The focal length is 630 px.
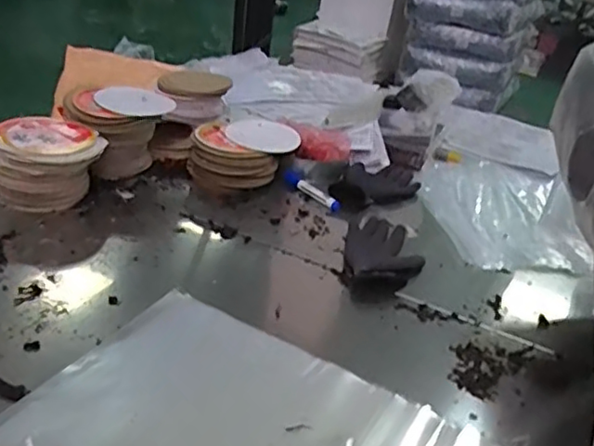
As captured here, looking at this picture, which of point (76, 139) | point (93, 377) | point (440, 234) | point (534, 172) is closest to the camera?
point (93, 377)

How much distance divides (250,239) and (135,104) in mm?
324

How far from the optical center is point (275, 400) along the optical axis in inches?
26.12

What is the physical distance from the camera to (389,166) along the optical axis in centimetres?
126.8

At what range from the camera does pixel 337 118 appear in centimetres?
141.4

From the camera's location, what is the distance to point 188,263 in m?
0.883

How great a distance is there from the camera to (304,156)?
1.154 m

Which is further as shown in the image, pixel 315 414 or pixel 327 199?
pixel 327 199

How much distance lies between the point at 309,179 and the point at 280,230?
0.657 ft

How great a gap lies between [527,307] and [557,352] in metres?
0.101

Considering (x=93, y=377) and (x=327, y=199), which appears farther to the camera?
(x=327, y=199)

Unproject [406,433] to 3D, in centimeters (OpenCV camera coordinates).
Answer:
(12.1, 23.3, 70.9)

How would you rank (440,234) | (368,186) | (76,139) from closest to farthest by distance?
(76,139) < (440,234) < (368,186)

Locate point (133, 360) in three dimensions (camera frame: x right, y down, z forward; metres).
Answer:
(-0.181, 0.151, 0.689)

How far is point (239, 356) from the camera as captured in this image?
28.31 inches

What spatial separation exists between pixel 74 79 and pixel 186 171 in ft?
1.540

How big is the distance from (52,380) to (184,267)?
270 mm

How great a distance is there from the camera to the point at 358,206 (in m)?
1.098

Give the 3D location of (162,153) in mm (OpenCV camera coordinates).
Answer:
(-243, -125, 1131)

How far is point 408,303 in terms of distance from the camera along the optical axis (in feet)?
2.907

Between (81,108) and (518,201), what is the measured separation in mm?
816

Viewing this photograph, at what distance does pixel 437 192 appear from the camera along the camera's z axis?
1.217 m

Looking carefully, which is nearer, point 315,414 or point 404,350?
point 315,414
